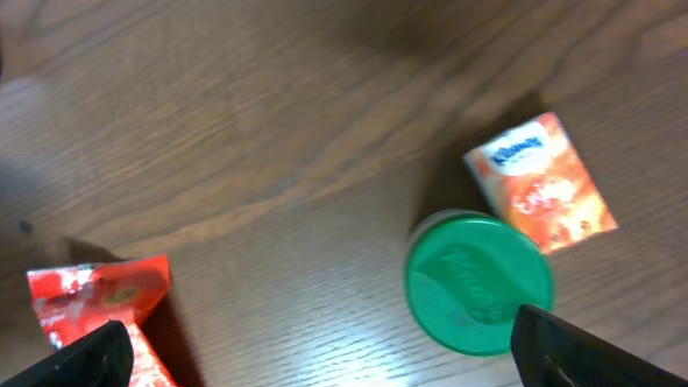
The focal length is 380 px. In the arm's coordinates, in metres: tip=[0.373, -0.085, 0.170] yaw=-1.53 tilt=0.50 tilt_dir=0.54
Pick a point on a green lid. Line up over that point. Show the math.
Green lid: pixel (476, 266)
Spot straight below the gripper: (377, 261)
Error right in the image ≈ 0.052 m
Error up in the image ≈ 0.011 m
Image right, in the arm's axes = (cos(yaw), sin(yaw)) = (cos(-1.53), sin(-1.53)) = (0.041, -0.999)
Image up, in the arm's axes = (-sin(yaw), cos(yaw)) = (0.999, 0.041)
Move = error right × image right + error up × image up = 0.052 × (0.041, -0.999) + 0.011 × (0.999, 0.041) = (0.013, -0.051) m
Target = tip + move = (0.373, -0.085) + (0.013, -0.051) = (0.386, -0.136) m
Length of the move = √(0.013² + (-0.051)²) = 0.053 m
Lined up to begin with (within 0.02 m)? 0.053 ≥ 0.02, so no
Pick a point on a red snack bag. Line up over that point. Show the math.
Red snack bag: pixel (91, 293)
Spot straight below the gripper: (377, 261)
Error right in the image ≈ -0.221 m
Error up in the image ≈ -0.031 m
Image right, in the arm's axes = (cos(yaw), sin(yaw)) = (cos(-1.53), sin(-1.53)) = (0.041, -0.999)
Image up, in the arm's axes = (-sin(yaw), cos(yaw)) = (0.999, 0.041)
Move = error right × image right + error up × image up = -0.221 × (0.041, -0.999) + (-0.031) × (0.999, 0.041) = (-0.040, 0.220) m
Target = tip + move = (0.373, -0.085) + (-0.040, 0.220) = (0.333, 0.135) m
Length of the move = √((-0.040)² + 0.220²) = 0.224 m
Lined up to begin with (within 0.02 m)? 0.224 ≥ 0.02, so no
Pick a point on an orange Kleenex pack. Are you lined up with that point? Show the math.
Orange Kleenex pack: pixel (526, 164)
Spot straight below the gripper: (377, 261)
Error right in the image ≈ 0.087 m
Error up in the image ≈ 0.063 m
Image right, in the arm's axes = (cos(yaw), sin(yaw)) = (cos(-1.53), sin(-1.53)) = (0.041, -0.999)
Image up, in the arm's axes = (-sin(yaw), cos(yaw)) = (0.999, 0.041)
Move = error right × image right + error up × image up = 0.087 × (0.041, -0.999) + 0.063 × (0.999, 0.041) = (0.067, -0.084) m
Target = tip + move = (0.373, -0.085) + (0.067, -0.084) = (0.440, -0.169) m
Length of the move = √(0.067² + (-0.084)²) = 0.107 m
Lined up (within 0.02 m)? 0.107 ≥ 0.02, so no
